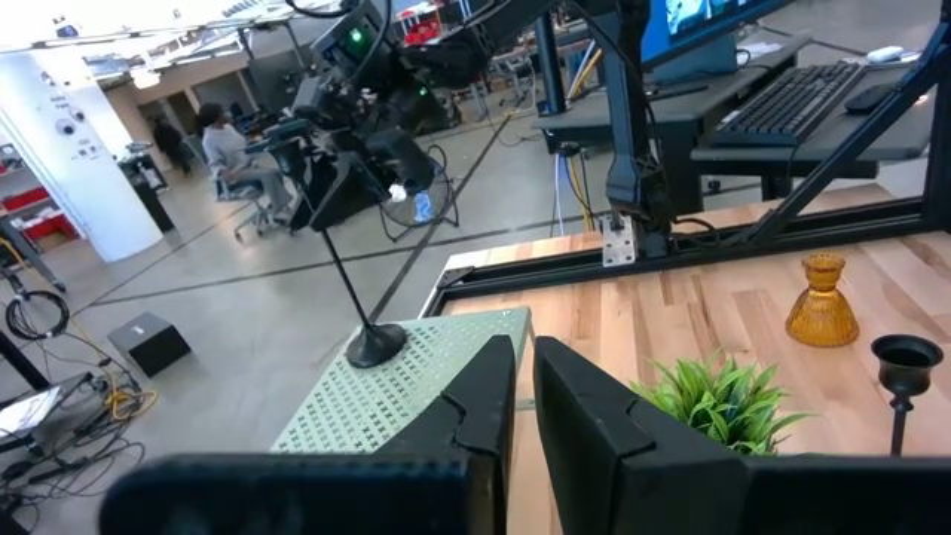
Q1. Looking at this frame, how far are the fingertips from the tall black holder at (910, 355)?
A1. approx. 0.310 meters

